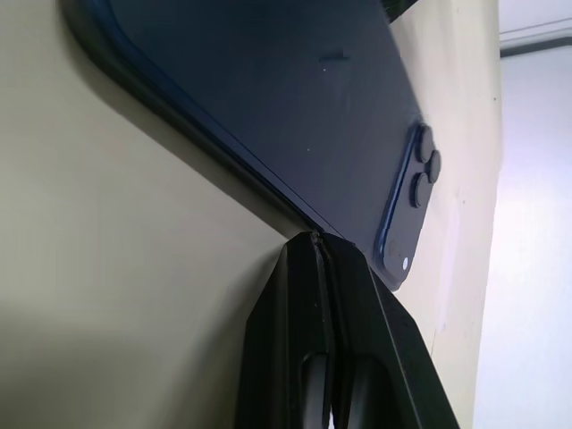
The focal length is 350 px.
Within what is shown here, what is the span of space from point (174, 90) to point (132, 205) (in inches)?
0.89

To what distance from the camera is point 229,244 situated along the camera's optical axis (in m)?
0.081

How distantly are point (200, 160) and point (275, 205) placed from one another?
24 mm

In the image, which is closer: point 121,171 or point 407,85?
point 121,171

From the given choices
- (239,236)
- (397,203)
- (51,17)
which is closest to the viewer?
(51,17)

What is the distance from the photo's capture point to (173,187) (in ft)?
0.231

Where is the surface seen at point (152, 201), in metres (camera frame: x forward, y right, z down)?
(0.068, -0.025, -0.002)

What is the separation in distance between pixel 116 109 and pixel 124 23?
14mm

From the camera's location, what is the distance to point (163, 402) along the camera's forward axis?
69 mm

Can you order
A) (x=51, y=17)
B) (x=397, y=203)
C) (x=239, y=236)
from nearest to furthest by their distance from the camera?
1. (x=51, y=17)
2. (x=239, y=236)
3. (x=397, y=203)

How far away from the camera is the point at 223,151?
74mm

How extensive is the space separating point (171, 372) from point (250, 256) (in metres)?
0.030

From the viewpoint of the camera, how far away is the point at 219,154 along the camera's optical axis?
0.243ft

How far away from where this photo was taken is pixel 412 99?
0.176 metres

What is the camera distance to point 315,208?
0.329ft

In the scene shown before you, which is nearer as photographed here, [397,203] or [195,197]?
[195,197]

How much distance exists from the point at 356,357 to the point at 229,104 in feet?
0.178

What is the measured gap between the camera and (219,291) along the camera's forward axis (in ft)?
0.257

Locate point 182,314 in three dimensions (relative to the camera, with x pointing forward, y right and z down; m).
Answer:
(0.072, -0.020, 0.020)

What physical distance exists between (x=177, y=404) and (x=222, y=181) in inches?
1.87

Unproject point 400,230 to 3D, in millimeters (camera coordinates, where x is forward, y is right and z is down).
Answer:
(164, 56, 7)

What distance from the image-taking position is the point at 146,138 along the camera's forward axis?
0.217 feet

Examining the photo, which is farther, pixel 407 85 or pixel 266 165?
pixel 407 85
